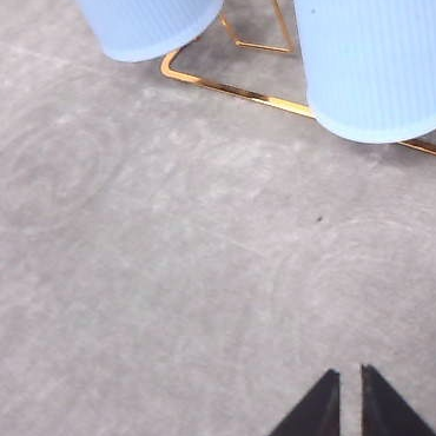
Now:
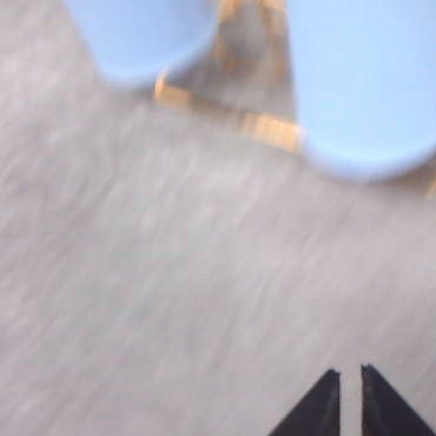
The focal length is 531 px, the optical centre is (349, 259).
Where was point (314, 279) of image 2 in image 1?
[330, 259]
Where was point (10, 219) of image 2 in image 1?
[20, 204]
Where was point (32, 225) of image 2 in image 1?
[43, 210]
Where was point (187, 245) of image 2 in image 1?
[200, 227]
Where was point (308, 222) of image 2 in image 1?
[322, 200]
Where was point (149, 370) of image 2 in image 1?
[165, 354]
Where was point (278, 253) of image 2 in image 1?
[293, 233]
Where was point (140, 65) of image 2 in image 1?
[146, 41]
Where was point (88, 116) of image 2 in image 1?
[96, 97]
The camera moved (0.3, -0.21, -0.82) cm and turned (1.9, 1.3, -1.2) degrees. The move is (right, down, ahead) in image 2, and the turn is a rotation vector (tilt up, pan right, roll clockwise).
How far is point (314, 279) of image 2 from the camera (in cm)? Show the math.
Same point in image 1: (330, 259)
Lens distortion: small
Corrected for the turn = (330, 259) rotated by (-1.9, -1.3, 1.2) degrees = (318, 276)
Shift in x = 318 - 314 = 4 px, too small to triangulate
Depth ≈ 29.2 cm
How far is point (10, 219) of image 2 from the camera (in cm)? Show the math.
Same point in image 1: (20, 204)
Lens distortion: small
Corrected for the turn = (20, 204) rotated by (-1.9, -1.3, 1.2) degrees = (5, 214)
Shift in x = 5 - 10 = -5 px, too small to triangulate
Depth ≈ 34.8 cm
